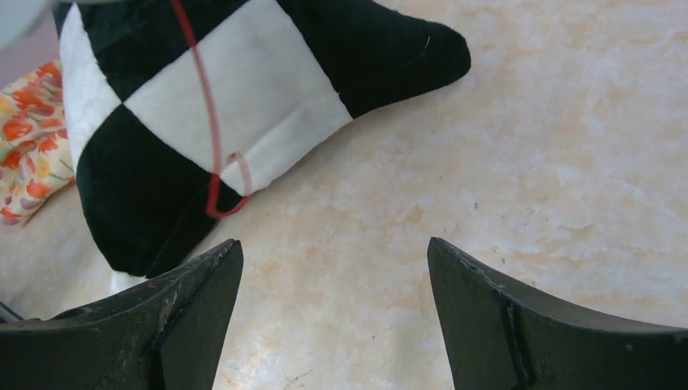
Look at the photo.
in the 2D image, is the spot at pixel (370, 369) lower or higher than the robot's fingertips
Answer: lower
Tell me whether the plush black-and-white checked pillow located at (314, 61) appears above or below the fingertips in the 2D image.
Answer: above
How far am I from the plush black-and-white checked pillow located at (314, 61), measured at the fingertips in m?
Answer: 0.206
